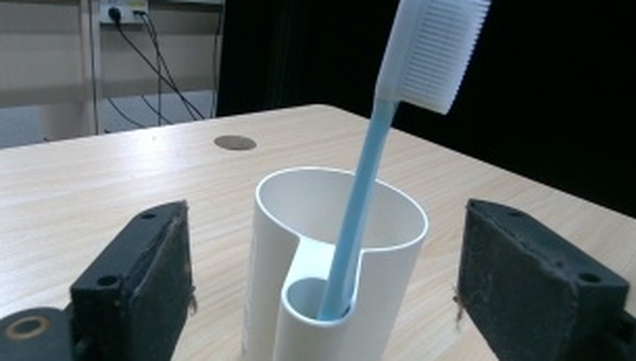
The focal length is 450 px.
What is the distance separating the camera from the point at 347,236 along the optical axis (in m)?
0.121

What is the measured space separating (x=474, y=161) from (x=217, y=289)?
41.0cm

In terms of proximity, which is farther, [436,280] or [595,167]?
[595,167]

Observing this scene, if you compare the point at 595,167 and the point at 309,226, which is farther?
the point at 595,167

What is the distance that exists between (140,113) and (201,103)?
0.239m

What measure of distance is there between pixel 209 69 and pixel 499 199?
1.394 meters

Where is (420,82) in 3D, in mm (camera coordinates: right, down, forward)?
(22, -21, 99)

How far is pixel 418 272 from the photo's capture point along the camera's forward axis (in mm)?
334

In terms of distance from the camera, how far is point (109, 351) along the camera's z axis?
0.067 m

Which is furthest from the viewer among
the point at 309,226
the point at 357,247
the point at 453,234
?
the point at 453,234

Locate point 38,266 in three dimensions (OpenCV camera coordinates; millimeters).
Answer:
(-173, 53, 267)

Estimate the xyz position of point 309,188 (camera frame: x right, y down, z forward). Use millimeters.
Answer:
(-4, 4, 228)

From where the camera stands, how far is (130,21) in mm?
1390

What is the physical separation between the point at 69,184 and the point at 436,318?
0.990 ft

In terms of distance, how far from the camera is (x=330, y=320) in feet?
0.423

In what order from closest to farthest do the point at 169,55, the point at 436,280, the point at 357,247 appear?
the point at 357,247
the point at 436,280
the point at 169,55

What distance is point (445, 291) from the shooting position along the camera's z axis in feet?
1.046

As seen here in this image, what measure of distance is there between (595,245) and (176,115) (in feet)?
4.872

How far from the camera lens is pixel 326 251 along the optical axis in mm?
158

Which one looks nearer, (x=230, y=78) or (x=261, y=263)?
(x=261, y=263)

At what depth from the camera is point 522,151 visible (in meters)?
0.878

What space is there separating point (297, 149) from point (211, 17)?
1251 mm

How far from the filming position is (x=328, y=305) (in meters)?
0.128
